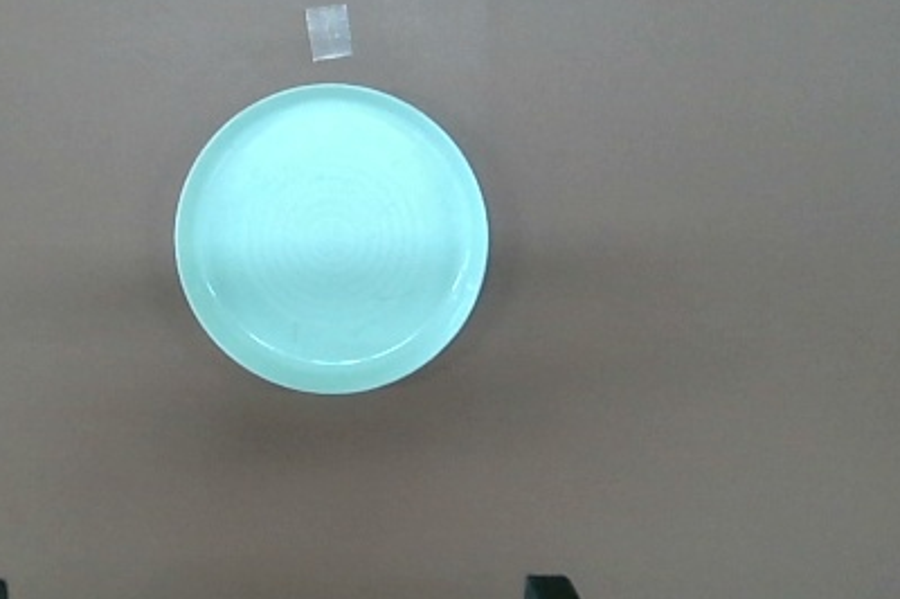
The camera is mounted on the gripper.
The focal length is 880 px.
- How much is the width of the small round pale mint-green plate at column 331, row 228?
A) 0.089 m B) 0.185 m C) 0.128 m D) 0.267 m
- B
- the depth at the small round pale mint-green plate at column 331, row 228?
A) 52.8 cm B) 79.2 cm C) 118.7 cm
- A
